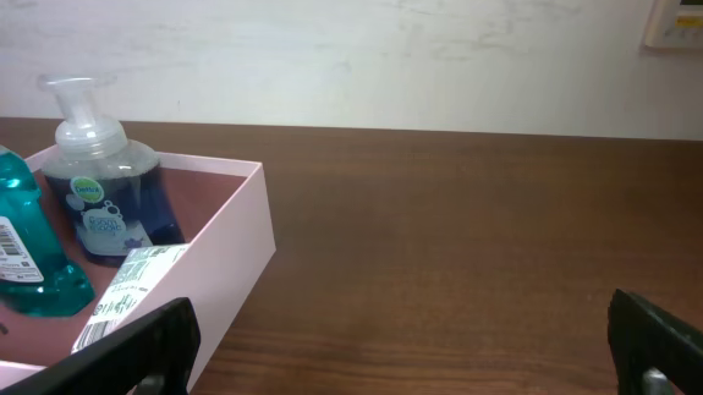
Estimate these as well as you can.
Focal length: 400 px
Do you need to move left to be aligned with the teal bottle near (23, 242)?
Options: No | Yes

Yes

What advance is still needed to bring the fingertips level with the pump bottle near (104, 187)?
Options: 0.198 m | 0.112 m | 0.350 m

0.198 m

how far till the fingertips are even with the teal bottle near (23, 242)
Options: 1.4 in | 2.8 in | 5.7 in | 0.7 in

5.7 in

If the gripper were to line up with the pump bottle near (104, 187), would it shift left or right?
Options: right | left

left

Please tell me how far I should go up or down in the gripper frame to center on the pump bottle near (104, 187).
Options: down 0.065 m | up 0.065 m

down 0.065 m

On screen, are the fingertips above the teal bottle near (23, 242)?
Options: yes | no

no

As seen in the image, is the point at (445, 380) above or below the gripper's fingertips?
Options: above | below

below

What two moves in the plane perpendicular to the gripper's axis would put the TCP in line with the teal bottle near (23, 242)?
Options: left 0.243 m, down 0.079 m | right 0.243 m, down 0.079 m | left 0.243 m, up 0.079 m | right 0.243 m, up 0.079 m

left 0.243 m, down 0.079 m

